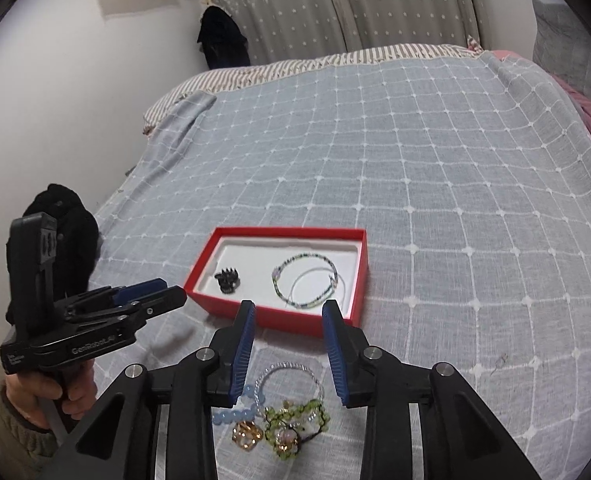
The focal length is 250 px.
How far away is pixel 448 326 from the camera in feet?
0.620

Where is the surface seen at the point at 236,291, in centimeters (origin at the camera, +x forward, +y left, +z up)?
(24.5, 6.1, -5.4)

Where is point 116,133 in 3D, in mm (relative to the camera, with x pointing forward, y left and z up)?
(1335, 1339, 814)

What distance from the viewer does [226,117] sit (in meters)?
0.785

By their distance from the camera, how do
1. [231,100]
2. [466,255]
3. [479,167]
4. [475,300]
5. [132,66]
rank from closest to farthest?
[475,300], [466,255], [479,167], [231,100], [132,66]

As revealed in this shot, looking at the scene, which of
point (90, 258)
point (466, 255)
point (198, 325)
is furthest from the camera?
point (90, 258)

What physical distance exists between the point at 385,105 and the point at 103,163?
5.833 feet

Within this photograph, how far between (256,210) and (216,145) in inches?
18.00

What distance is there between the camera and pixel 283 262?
0.835ft

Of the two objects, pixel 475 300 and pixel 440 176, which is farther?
pixel 440 176

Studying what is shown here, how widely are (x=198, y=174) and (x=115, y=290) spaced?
0.470 m

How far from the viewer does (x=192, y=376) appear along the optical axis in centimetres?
6.2

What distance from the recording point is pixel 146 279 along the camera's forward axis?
35.3 centimetres

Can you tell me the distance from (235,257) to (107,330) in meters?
0.171

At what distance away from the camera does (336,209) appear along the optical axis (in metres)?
0.346

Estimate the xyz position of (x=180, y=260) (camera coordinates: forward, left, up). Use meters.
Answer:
(0.361, 0.184, -0.032)

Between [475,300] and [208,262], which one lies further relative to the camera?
[208,262]

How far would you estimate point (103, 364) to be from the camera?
9.77 inches

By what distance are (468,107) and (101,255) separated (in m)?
0.981

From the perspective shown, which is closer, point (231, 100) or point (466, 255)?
point (466, 255)

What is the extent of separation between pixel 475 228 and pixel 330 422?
0.279m

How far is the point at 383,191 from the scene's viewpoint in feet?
1.146

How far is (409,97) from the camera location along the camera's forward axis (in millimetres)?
507
